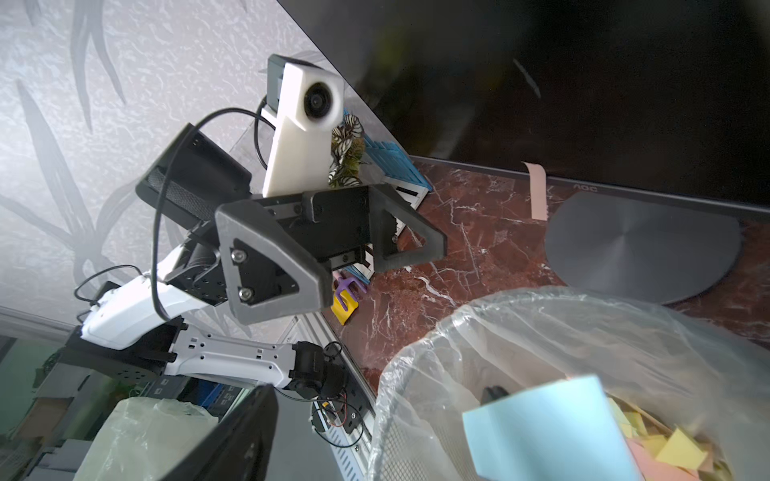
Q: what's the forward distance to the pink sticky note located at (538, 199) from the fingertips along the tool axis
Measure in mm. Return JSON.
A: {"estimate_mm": 252}
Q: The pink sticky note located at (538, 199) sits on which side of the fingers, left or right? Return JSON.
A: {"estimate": "right"}
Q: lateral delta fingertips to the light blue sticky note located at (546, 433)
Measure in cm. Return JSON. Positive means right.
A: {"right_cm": 4.3}
